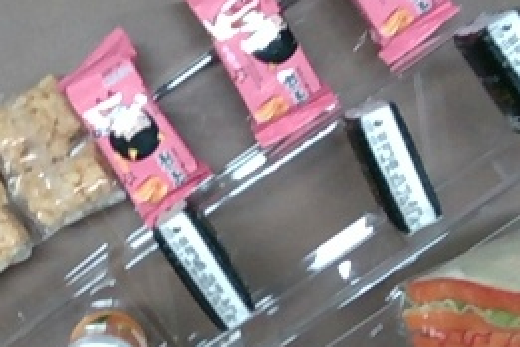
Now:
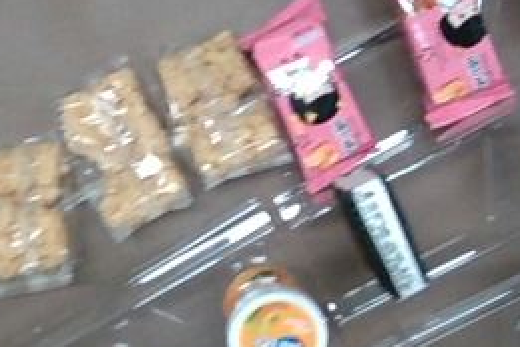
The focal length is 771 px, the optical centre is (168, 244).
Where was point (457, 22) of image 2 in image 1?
[264, 40]
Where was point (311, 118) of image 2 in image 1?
[134, 154]
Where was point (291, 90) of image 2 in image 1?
[110, 129]
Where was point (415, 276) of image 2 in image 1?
[238, 306]
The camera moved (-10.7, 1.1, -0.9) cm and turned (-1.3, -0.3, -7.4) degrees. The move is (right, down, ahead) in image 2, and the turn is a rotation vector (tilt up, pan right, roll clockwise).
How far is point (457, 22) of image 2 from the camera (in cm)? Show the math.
Match in image 1: (264, 40)
Lens distortion: small
Corrected for the turn = (264, 40) rotated by (1.3, 0.3, 7.4) degrees = (295, 36)
Disparity in x = 295 - 457 = -162 px
Pixels from centre = 295 - 168 = 127 px
Depth = (focal length × move right - pixels from centre × move ahead) / disparity = (771 × (-10.7) - 127 × (-0.9)) / (-162) = (-8249.7 - (-114.3)) / (-162) = -8135.4 / (-162) = 50.2 cm
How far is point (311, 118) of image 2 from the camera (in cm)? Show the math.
Match in image 1: (134, 154)
Lens distortion: small
Corrected for the turn = (134, 154) rotated by (1.3, 0.3, 7.4) degrees = (151, 133)
Disparity in x = 151 - 311 = -160 px
Pixels from centre = 151 - 168 = -17 px
Depth = (focal length × move right - pixels from centre × move ahead) / disparity = (771 × (-10.7) - (-17) × (-0.9)) / (-160) = (-8249.7 - 15.3) / (-160) = -8265 / (-160) = 51.7 cm
